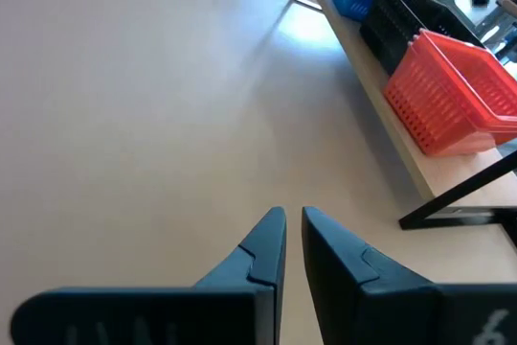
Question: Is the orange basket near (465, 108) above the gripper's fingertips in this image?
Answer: Yes.

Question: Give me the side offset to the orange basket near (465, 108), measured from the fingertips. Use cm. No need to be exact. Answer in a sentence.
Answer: The left/right gap between the gripper fingers and the orange basket near (465, 108) measures 14 cm right.

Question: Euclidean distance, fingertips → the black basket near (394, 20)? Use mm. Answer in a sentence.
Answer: The gap between the jaw tips and the black basket near (394, 20) is about 319 mm.

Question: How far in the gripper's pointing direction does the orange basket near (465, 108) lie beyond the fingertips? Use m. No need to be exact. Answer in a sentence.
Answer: Depth-wise, along the approach, the orange basket near (465, 108) lies in front of the fingers by 0.16 m.

